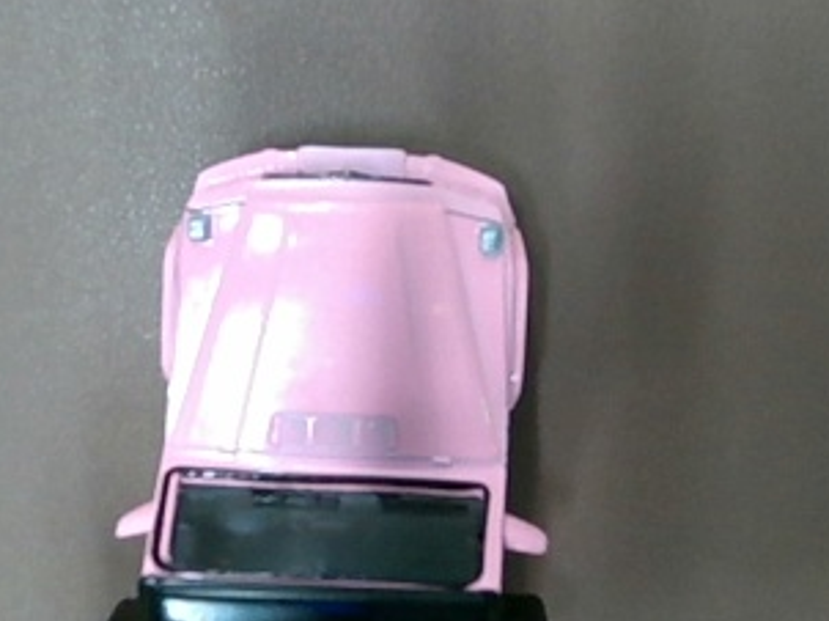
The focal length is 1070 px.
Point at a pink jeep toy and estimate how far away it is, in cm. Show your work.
Position in the image: (344, 284)
Edges: (329, 582), (345, 148)
Apparent size = sqrt((345 - 329)^2 + (582 - 148)^2) = 434 px
Actual size: about 5.9 cm
Depth = focal length * actual size / apparent size = 1070 * 5.9 / 434 = 14.5 cm
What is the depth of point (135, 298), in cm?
17.1
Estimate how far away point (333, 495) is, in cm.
12.9
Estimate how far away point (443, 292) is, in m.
0.137
